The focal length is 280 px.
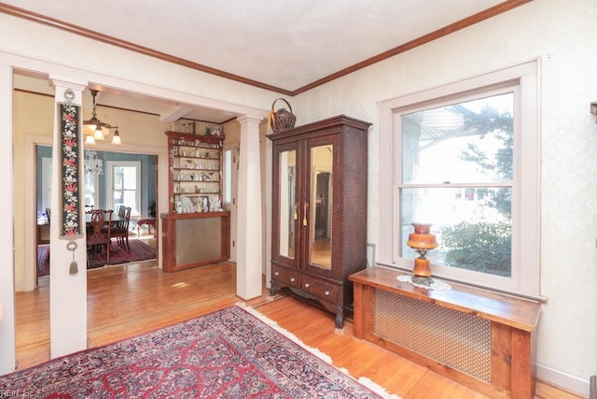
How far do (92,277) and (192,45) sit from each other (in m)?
3.65

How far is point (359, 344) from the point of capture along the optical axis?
233 cm

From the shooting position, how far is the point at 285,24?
2178 millimetres

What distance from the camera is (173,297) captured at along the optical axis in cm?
335

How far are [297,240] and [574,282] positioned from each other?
2.12 metres

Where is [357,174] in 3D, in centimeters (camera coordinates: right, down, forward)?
(57, -24, 266)

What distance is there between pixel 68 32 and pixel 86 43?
120 millimetres

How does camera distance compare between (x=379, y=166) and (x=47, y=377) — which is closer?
(x=47, y=377)

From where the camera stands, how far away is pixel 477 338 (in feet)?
5.98

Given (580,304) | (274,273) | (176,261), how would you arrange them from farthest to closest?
(176,261)
(274,273)
(580,304)

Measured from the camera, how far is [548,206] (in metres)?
1.82

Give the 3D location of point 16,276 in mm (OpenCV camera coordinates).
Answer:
(-3552, 963, 3504)

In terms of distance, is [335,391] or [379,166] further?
[379,166]

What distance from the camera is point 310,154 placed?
110 inches

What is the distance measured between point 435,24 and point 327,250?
2.07m

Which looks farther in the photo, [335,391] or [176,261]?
[176,261]

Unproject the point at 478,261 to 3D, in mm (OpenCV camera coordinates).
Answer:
(1398, 477, 2156)

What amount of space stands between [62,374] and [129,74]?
2370 millimetres

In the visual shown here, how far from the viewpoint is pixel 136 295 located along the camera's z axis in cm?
342

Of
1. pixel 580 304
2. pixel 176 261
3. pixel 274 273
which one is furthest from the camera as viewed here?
pixel 176 261

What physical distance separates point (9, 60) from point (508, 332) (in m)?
3.72

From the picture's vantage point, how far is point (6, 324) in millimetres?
1944

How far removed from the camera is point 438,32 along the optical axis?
2.24 meters
